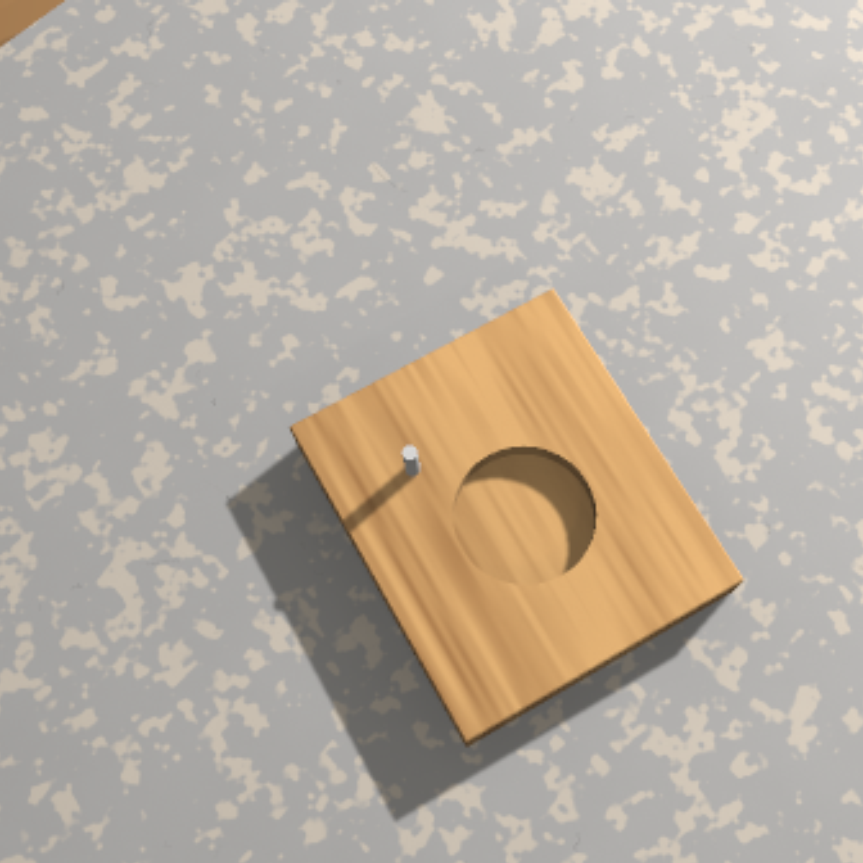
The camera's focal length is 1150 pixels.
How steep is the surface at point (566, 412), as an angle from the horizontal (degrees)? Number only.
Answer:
0
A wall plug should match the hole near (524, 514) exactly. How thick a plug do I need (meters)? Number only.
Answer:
0.041
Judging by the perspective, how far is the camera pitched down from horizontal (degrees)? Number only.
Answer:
70
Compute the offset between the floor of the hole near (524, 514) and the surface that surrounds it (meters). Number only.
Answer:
0.007
